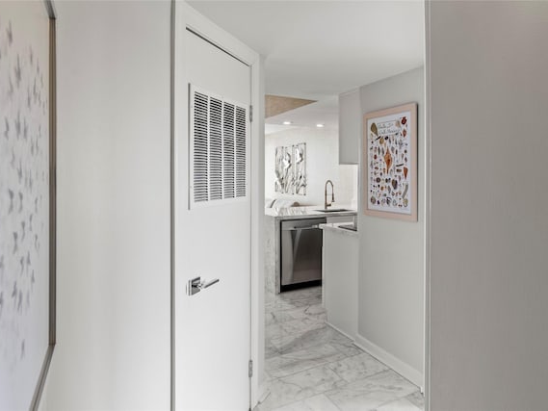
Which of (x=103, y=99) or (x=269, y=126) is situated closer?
(x=103, y=99)

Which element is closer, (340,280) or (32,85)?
(32,85)

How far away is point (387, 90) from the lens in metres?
2.90

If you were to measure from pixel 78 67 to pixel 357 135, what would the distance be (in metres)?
2.66

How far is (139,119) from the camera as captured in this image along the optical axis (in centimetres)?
132

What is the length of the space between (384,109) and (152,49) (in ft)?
6.68

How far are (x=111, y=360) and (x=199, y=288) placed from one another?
1.83ft

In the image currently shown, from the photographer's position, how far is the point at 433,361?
3.59ft

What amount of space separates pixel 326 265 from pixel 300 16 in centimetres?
253

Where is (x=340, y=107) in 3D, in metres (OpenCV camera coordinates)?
(0.63, -0.93, 3.50)

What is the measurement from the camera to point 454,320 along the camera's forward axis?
1.02m

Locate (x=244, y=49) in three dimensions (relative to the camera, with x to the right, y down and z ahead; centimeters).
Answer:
(-17, -90, 211)

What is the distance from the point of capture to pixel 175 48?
4.98 ft

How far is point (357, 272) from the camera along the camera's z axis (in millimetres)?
3296

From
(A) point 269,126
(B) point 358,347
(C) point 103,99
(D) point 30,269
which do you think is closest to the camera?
(D) point 30,269

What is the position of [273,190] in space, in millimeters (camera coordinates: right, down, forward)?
(-27, -360, 8620)

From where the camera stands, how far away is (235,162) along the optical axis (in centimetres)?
204

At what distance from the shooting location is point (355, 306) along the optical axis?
3342mm

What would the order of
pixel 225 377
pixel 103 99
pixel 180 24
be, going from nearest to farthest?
1. pixel 103 99
2. pixel 180 24
3. pixel 225 377

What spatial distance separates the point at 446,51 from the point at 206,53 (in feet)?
3.70

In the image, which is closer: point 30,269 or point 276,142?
point 30,269

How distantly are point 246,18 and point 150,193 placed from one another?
1008 millimetres

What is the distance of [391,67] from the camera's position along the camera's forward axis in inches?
104
